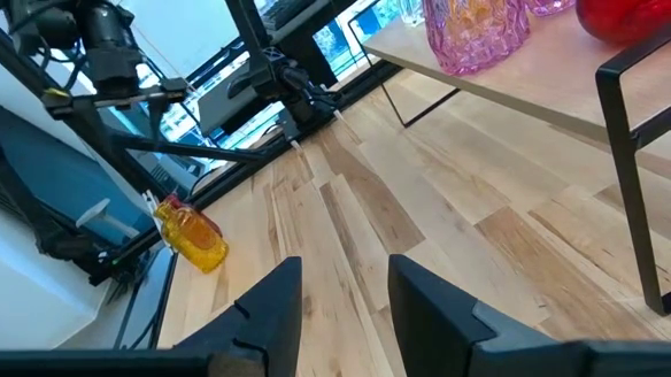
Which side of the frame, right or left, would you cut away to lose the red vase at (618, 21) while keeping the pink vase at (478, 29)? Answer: right
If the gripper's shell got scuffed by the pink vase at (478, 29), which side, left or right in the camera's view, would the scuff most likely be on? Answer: right
